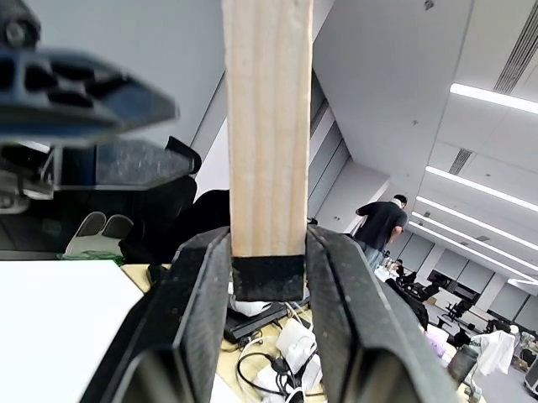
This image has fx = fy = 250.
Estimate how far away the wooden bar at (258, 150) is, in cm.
8.9
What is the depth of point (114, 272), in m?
0.60
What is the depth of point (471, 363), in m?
1.01
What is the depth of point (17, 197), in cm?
11.2
